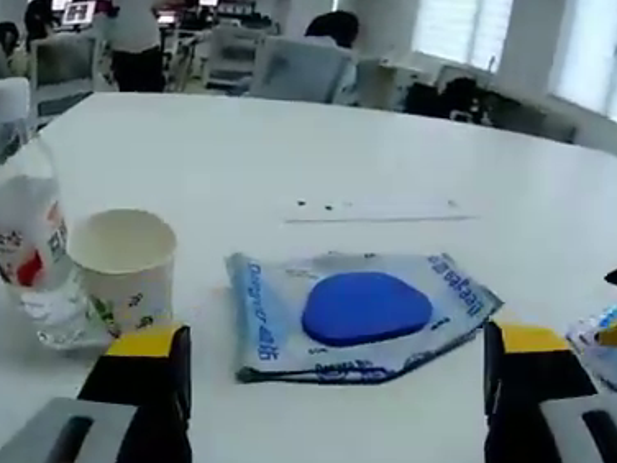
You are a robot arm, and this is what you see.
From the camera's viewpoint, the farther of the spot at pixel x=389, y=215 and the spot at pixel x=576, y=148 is the spot at pixel x=576, y=148.
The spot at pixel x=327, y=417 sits 19.9 cm from the camera.
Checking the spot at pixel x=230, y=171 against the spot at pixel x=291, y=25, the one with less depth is the spot at pixel x=230, y=171.
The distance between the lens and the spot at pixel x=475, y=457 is 17.3 cm.
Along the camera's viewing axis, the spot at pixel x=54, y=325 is 18.3 cm out.
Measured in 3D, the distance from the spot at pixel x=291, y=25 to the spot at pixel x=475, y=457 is 587.3 cm.
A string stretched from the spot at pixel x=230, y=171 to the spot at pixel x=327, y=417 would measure 36.4 cm.
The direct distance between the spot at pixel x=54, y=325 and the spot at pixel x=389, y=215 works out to 38.0 cm.
